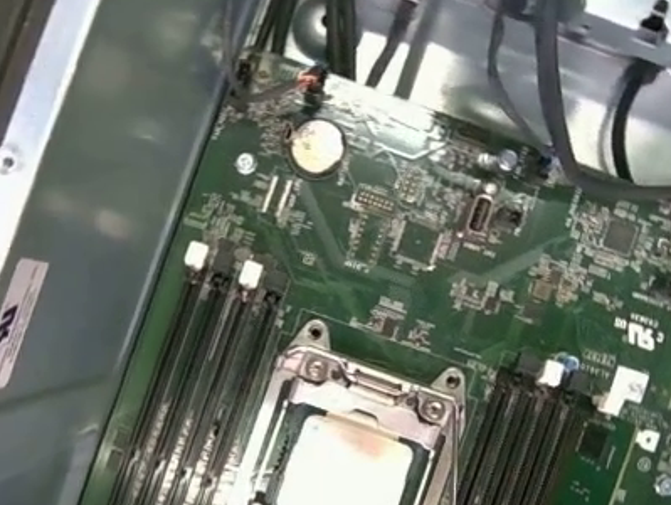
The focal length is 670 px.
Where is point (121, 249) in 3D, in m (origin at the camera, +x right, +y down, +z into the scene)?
(-0.065, -0.001, 0.201)

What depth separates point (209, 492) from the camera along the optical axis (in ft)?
0.80

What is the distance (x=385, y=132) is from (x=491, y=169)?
0.04 metres

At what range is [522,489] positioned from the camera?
0.813 feet

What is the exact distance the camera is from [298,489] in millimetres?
239

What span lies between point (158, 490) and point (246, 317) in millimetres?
73

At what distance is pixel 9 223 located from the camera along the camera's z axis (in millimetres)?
105

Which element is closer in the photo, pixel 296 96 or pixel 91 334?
pixel 91 334

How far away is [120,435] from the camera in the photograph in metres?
0.24

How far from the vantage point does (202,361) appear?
24.7 centimetres

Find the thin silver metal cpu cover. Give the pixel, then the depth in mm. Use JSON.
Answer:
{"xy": [362, 382], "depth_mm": 246}

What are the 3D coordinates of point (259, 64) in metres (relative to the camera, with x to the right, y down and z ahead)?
(-0.029, -0.071, 0.261)

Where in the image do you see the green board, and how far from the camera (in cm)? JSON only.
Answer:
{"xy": [658, 285], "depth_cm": 26.2}

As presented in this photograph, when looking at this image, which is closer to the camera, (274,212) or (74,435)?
(74,435)

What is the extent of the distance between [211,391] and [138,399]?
28mm

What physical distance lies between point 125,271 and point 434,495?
14.0cm

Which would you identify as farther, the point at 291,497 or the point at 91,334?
the point at 291,497

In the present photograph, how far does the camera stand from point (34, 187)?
0.349ft

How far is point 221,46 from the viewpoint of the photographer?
233mm
